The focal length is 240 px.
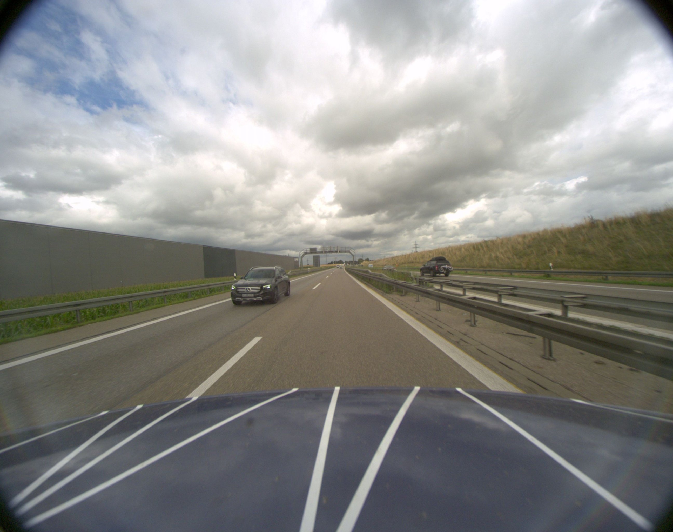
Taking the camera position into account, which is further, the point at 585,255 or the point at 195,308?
the point at 585,255

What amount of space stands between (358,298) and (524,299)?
6912mm

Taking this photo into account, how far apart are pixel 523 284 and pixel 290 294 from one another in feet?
48.8

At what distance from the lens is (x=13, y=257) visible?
42252 mm

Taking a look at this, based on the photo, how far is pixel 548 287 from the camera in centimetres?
1316

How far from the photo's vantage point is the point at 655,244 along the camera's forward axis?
1891 cm

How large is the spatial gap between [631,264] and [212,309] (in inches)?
1183

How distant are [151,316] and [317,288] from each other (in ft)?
33.8

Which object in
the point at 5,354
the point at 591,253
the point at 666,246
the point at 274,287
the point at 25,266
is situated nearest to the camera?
the point at 5,354

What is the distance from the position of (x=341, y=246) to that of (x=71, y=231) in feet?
196

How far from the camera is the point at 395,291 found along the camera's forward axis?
13609 millimetres

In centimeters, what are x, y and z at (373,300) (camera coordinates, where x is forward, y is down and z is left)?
(1116, 150, -169)

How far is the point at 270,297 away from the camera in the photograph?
32.3 feet

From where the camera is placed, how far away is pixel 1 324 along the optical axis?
6133mm

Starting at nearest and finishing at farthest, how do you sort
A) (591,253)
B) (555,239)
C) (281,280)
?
(281,280) < (591,253) < (555,239)

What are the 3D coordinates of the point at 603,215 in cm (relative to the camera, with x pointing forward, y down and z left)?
(2614, -580, -2936)

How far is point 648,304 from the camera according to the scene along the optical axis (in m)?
7.89

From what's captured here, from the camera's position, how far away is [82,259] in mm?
53257

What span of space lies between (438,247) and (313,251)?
36.5 metres

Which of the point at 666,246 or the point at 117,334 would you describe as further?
the point at 666,246

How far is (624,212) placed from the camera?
81.9ft

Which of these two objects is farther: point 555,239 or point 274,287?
point 555,239

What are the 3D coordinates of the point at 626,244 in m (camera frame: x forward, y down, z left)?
(20.96, -2.14, -25.58)
